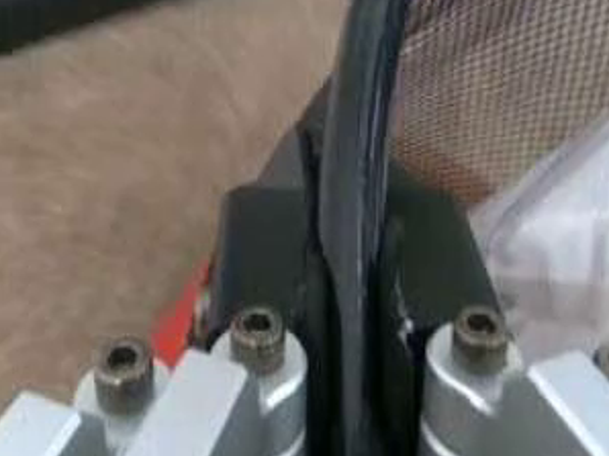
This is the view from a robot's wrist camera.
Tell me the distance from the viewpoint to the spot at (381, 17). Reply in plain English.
The spot at (381, 17) sits about 118 millimeters away.
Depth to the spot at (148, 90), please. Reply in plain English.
Depth: 440 millimeters.
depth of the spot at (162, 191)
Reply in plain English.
It's about 427 millimeters away.
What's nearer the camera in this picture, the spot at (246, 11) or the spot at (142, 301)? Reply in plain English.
It looks like the spot at (142, 301) is nearer.
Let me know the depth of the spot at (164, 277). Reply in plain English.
Its depth is about 414 millimeters.
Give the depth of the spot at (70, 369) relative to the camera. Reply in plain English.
About 376 millimeters.
